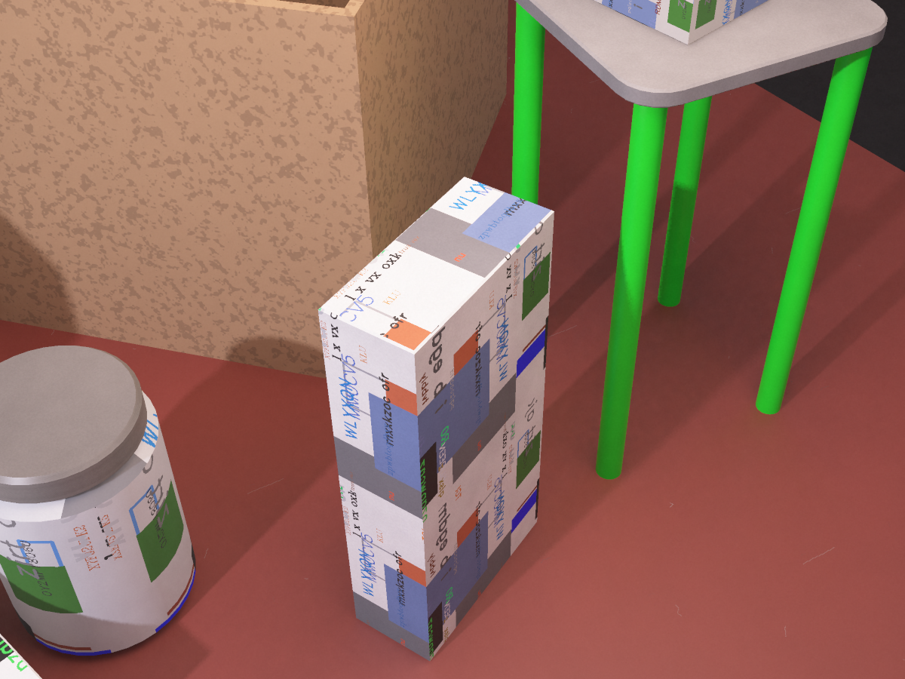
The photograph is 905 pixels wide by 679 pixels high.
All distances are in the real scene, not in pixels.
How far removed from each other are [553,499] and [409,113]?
0.21 meters

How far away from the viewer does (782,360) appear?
60.0 cm

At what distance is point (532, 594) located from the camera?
0.55 metres

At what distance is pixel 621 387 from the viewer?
55.2cm

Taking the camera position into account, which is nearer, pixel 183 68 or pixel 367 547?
pixel 367 547

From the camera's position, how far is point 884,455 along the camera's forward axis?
60.7 centimetres

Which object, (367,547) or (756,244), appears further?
(756,244)

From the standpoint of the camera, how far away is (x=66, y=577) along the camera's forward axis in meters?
0.48

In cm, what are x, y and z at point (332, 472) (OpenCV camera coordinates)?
(-6.0, 6.7, 60.3)

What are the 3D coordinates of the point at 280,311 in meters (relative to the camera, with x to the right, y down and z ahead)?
(-0.090, -0.015, 0.625)

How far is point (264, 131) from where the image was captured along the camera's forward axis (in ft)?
1.79

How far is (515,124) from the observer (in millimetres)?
558

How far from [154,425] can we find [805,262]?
11.86 inches

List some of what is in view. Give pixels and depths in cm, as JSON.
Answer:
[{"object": "jar", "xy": [87, 503], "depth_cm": 46.2}]

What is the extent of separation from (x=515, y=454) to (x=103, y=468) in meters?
0.17

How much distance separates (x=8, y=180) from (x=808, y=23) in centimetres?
39.3

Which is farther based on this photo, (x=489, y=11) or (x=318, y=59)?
(x=489, y=11)

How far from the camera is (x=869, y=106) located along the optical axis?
7.122 ft
